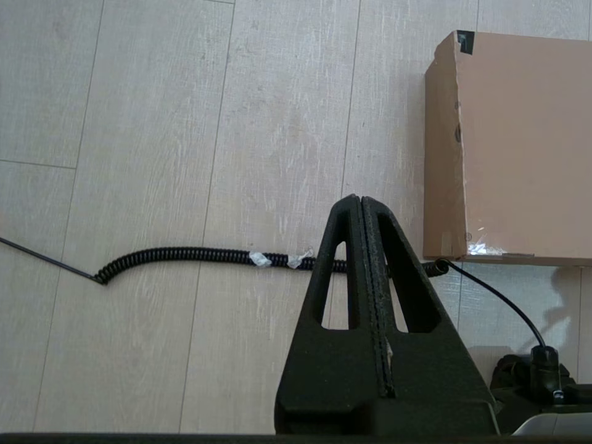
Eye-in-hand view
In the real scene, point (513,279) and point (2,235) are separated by eighty-two centimetres, point to point.
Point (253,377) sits sixty-three centimetres from the camera.
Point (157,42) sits sixty-seven centimetres from the camera.
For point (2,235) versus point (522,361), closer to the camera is point (522,361).
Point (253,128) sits sixty-seven centimetres from the camera.
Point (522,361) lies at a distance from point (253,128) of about fifty-four centimetres.
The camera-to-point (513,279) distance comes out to sixty-three centimetres.
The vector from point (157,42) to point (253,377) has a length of fifty-six centimetres.
